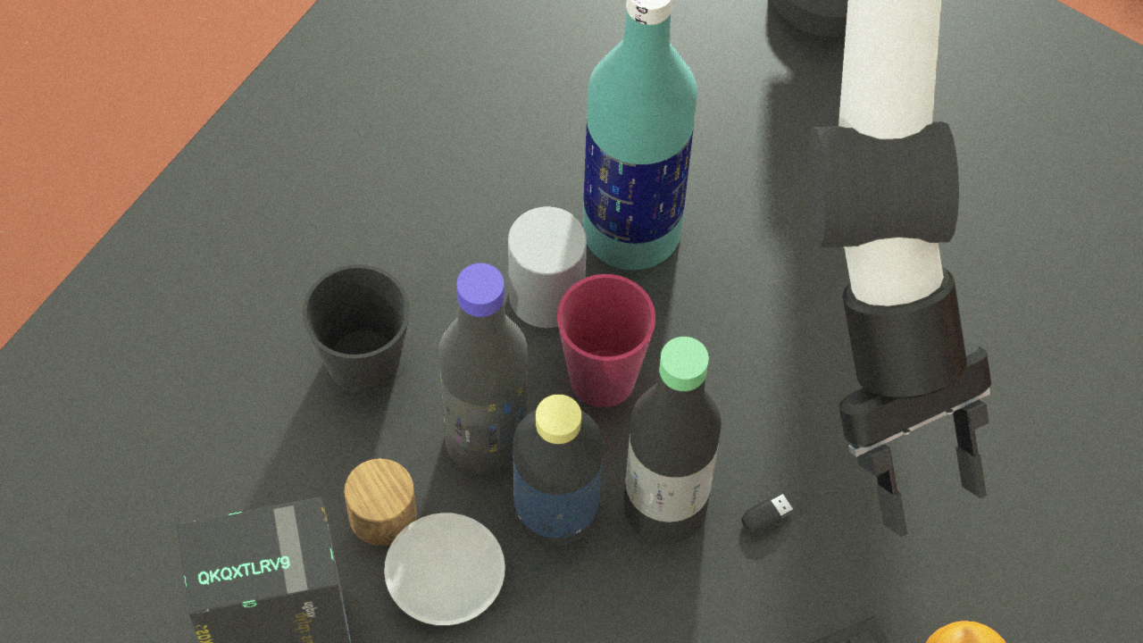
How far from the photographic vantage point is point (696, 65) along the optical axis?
5.877 feet

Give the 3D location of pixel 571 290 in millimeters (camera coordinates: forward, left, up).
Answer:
(1584, 0, 22)

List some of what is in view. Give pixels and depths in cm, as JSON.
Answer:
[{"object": "bowl", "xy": [445, 569], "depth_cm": 158.0}, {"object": "bottle", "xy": [638, 143], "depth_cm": 154.6}]

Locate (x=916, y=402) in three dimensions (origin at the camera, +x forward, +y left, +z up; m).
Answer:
(1.445, -0.222, -0.052)

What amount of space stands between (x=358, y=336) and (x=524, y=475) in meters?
0.221

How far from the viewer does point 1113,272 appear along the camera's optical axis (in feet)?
5.601

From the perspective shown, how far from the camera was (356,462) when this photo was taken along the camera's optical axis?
5.323 ft

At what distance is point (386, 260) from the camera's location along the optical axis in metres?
1.702

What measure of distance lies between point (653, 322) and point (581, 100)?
0.892ft

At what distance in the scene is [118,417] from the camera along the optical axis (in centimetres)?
163.6

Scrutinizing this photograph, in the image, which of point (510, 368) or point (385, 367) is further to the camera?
point (385, 367)

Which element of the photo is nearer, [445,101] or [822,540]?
[822,540]

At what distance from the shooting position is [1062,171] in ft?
5.739

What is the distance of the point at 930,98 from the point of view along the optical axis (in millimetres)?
1383

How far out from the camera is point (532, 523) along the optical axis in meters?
1.572

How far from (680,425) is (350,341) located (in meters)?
0.321

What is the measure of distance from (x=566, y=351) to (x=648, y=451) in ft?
0.450
